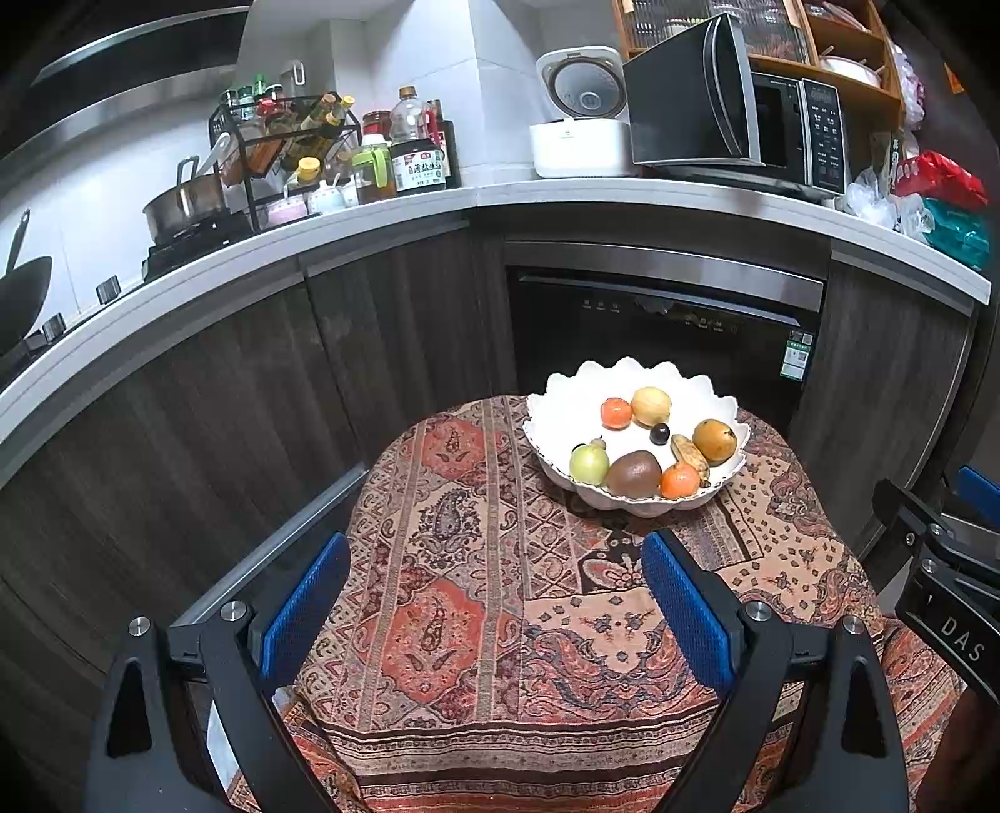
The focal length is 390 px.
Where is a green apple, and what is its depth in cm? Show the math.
Location: (587, 463)
Edge pixels: (570, 460), (609, 468)
Apparent size = √((609 − 570)² + (468 − 460)²) = 40 px
Physical size ≈ 4.6 cm
Depth = focal length × physical size ÷ apparent size = 390 × 4.6 ÷ 40 = 44.8 cm
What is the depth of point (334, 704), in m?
0.25
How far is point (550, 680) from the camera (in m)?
0.27
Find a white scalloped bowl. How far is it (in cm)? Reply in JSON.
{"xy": [644, 378], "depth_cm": 55.1}
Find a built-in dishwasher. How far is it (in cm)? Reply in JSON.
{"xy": [662, 326], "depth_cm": 61.8}
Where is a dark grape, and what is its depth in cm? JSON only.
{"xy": [659, 432], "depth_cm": 48.5}
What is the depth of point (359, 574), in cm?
37.9
